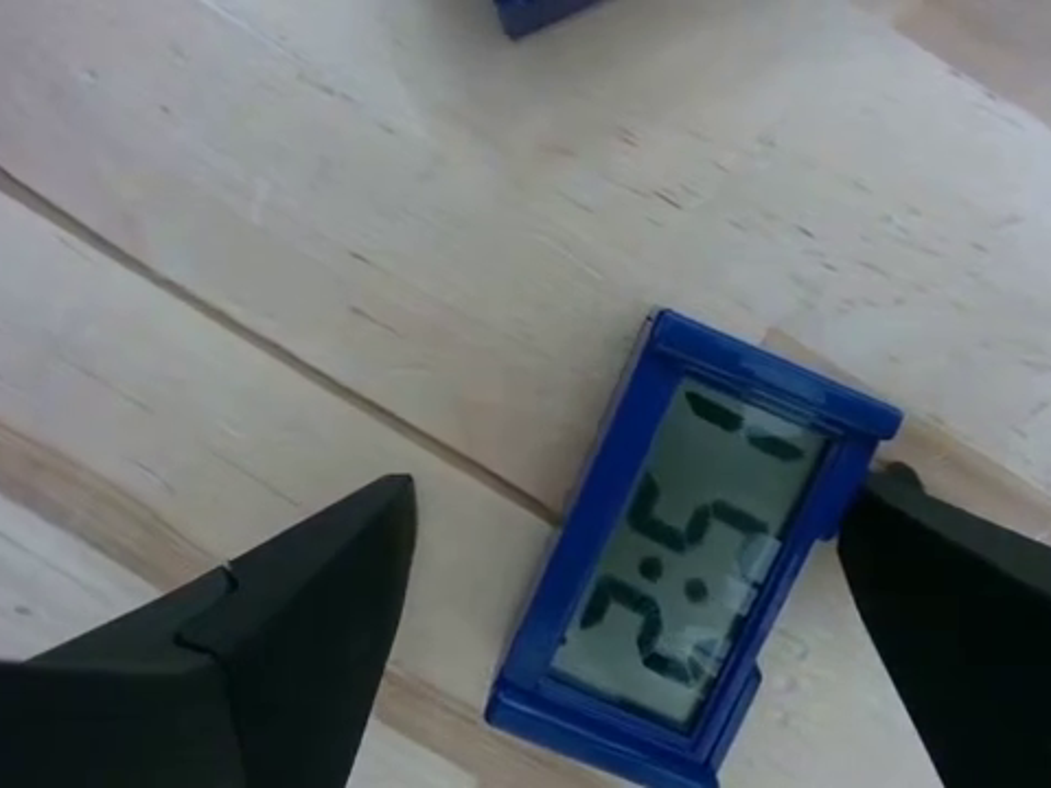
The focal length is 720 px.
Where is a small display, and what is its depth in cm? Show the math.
Pixel: (690, 554)
Endpoints: (622, 701), (754, 408)
Size in the image = √((754 − 622)² + (701 − 408)²) = 321 px
Physical size ≈ 4.6 cm
Depth = focal length × physical size ÷ size in the image = 720 × 4.6 ÷ 321 = 10.3 cm
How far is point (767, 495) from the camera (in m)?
0.099
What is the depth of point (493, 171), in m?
0.103
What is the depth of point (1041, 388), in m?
0.103
